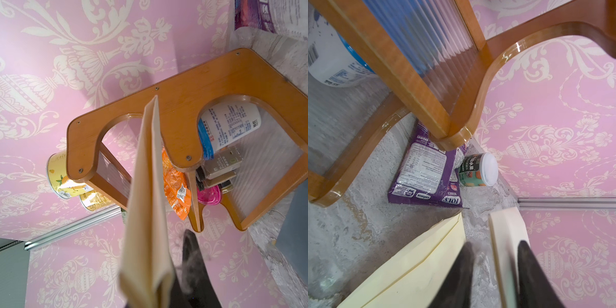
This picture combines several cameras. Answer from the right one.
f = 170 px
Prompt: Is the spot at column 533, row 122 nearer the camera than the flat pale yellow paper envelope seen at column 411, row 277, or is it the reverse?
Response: flat pale yellow paper envelope seen at column 411, row 277

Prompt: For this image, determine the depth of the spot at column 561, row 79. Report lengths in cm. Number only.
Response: 28.6

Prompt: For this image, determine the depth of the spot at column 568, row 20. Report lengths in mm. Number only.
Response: 132

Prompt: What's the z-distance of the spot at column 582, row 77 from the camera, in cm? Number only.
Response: 27.1

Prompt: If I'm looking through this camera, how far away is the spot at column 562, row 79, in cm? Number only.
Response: 28.5

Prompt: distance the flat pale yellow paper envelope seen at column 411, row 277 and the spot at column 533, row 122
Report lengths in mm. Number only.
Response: 355

